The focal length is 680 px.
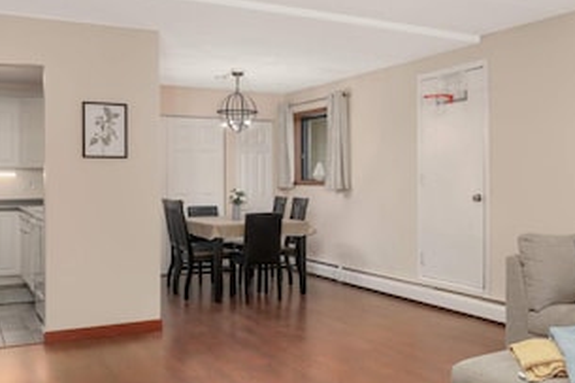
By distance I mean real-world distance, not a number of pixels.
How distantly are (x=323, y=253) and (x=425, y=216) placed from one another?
2200mm

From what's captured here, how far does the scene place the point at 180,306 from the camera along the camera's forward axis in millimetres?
6509

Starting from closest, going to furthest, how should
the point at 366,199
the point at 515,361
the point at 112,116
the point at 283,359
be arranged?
1. the point at 515,361
2. the point at 283,359
3. the point at 112,116
4. the point at 366,199

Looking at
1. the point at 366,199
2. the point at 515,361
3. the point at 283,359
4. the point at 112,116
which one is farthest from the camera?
the point at 366,199

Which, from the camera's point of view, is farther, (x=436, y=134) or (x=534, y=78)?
(x=436, y=134)

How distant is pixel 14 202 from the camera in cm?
819

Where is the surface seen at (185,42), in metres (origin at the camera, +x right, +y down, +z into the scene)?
(-0.83, -1.25, 5.91)

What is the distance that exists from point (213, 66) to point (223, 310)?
98.2 inches

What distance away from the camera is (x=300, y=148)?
894cm

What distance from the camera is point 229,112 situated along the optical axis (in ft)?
25.2

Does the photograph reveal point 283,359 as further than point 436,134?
No

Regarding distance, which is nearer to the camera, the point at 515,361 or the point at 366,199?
the point at 515,361

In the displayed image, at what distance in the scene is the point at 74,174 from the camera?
5286mm

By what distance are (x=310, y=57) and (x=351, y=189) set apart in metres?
1.78

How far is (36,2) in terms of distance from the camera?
4693 millimetres

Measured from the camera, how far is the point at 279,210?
27.5 ft

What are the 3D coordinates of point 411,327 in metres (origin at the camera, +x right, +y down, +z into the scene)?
(1.00, 1.08, 5.36)

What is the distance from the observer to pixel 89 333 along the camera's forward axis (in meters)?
5.31

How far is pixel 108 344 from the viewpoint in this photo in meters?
5.12

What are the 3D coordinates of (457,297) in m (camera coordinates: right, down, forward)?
(1.49, 0.92, 5.83)

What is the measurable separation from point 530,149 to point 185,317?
3175 millimetres

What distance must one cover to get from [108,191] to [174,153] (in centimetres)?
344

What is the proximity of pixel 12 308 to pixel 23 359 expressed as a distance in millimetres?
2053
